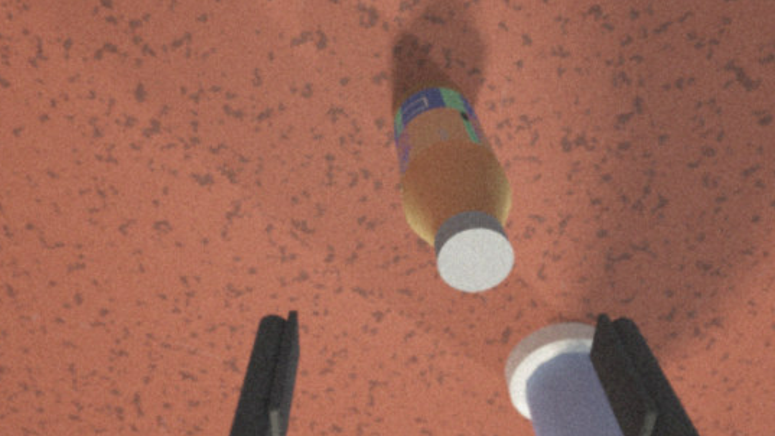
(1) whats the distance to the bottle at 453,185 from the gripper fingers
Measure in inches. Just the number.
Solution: 4.2
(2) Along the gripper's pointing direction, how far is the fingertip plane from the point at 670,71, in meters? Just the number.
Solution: 0.228
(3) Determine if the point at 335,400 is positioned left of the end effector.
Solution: Yep.
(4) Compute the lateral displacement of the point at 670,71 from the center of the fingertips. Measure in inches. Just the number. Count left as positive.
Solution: -6.5
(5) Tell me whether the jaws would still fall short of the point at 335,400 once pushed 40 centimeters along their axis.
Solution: Nope.
